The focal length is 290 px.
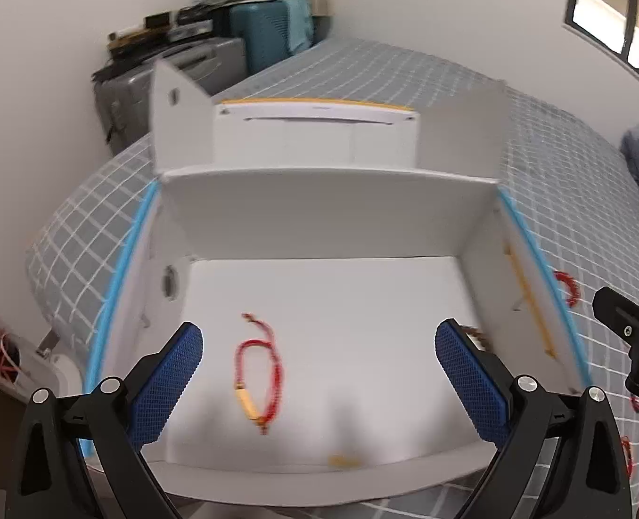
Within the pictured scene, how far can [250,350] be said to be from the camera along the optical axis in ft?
0.846

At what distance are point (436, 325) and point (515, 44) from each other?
45.78 inches

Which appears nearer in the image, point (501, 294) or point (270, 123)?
point (501, 294)

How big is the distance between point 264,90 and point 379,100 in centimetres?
30.8

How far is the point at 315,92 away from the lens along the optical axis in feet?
2.237

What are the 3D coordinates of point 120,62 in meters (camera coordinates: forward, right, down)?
(0.501, -0.536, -0.521)

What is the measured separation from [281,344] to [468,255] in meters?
0.238

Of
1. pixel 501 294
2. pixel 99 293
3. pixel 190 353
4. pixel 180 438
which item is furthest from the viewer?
pixel 99 293

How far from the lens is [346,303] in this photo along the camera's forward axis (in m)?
0.296

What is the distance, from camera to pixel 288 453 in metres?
0.203

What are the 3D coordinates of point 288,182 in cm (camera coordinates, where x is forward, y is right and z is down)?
(24.1, -2.7, -6.5)

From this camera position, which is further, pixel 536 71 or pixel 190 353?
pixel 536 71

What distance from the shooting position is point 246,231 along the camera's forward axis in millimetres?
284

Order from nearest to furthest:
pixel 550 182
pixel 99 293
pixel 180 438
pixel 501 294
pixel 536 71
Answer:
pixel 180 438
pixel 501 294
pixel 99 293
pixel 550 182
pixel 536 71

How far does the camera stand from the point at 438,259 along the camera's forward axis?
0.336 metres

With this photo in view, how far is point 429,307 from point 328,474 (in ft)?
0.651

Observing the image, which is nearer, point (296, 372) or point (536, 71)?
point (296, 372)

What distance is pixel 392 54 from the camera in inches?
34.43

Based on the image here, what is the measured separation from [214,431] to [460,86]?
1.095 metres

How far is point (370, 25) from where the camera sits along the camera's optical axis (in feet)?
3.007

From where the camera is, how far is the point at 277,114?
1.367ft

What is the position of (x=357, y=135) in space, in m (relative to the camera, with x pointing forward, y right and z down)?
(0.440, 0.063, -0.202)

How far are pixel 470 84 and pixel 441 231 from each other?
2.836 feet
